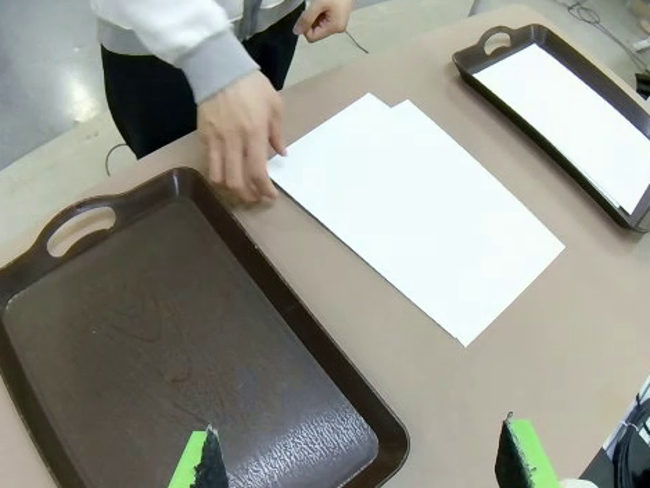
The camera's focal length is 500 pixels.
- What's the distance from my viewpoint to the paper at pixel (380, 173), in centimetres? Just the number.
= 60.1
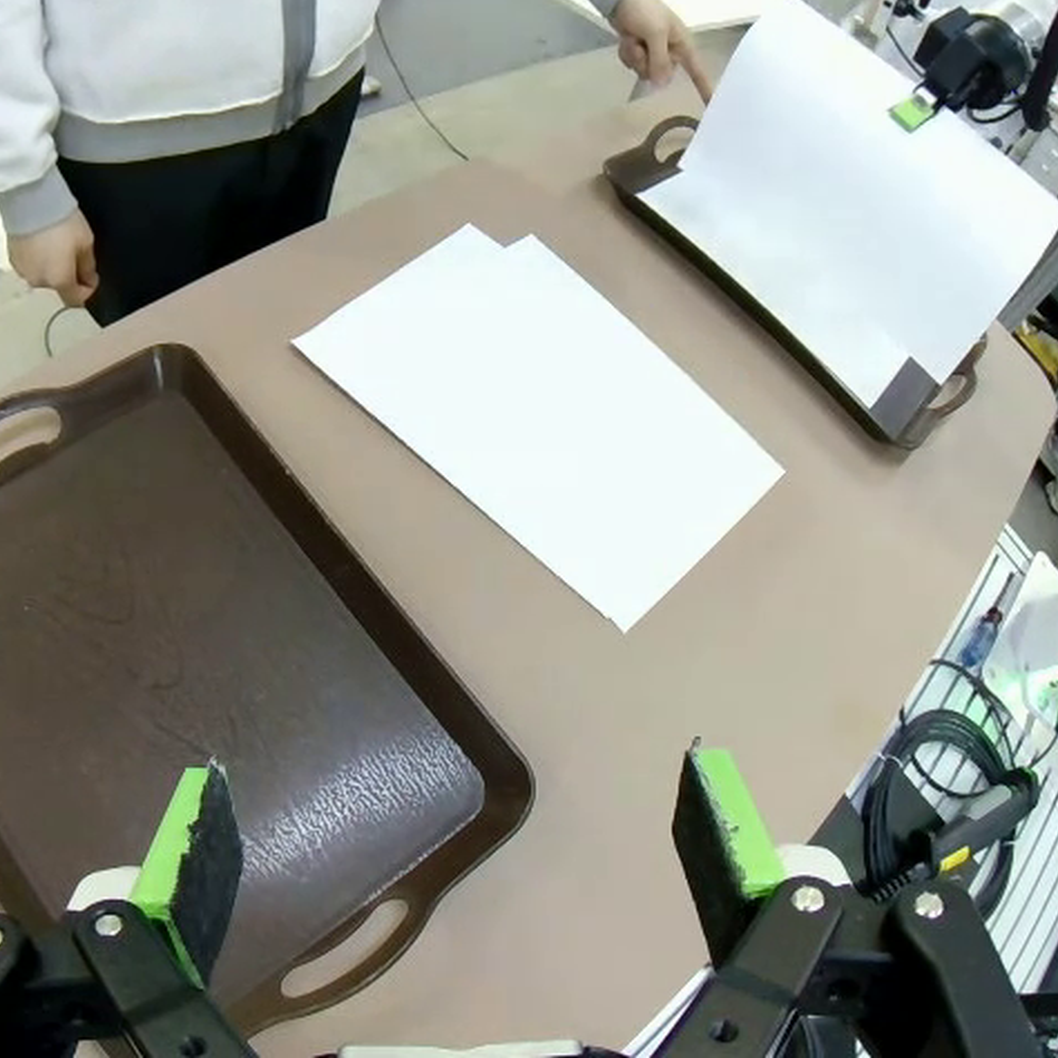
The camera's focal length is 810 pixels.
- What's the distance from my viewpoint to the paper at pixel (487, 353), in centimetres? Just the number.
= 60.2
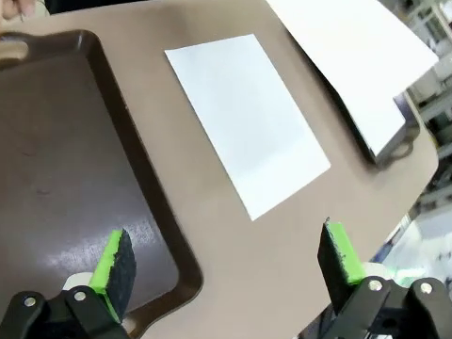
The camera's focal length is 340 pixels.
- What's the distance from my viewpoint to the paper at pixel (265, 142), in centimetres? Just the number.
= 55.6
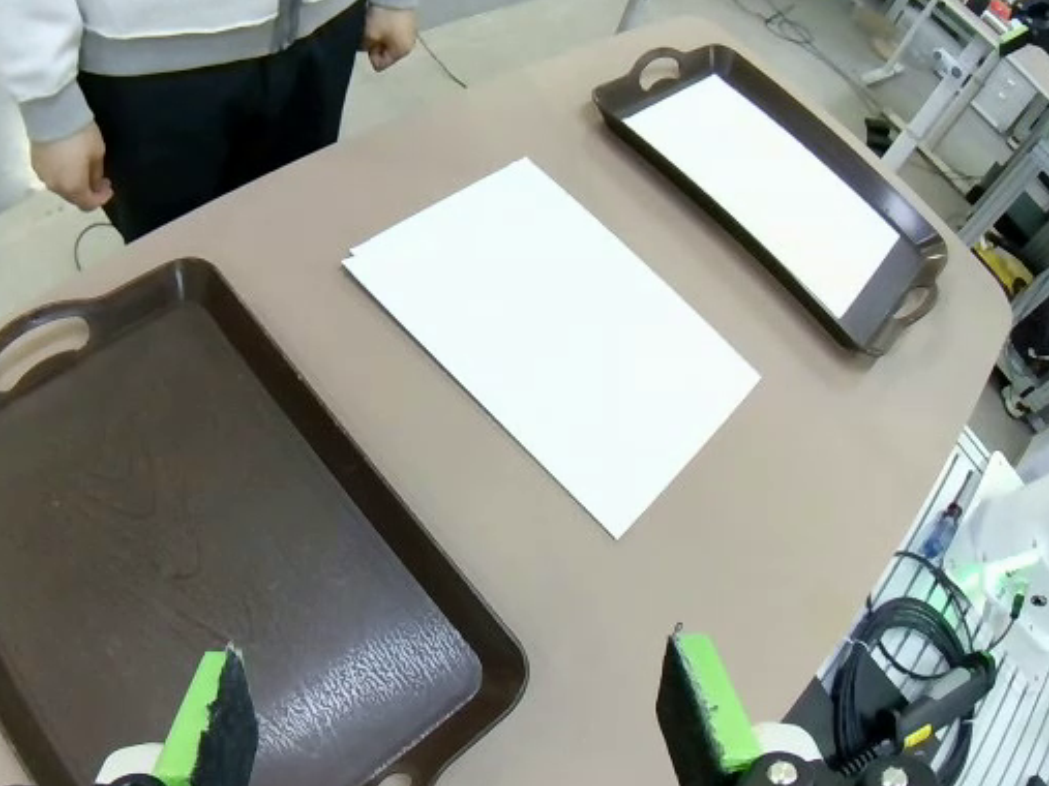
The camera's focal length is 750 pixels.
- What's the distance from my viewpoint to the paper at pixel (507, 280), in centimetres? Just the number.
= 60.0
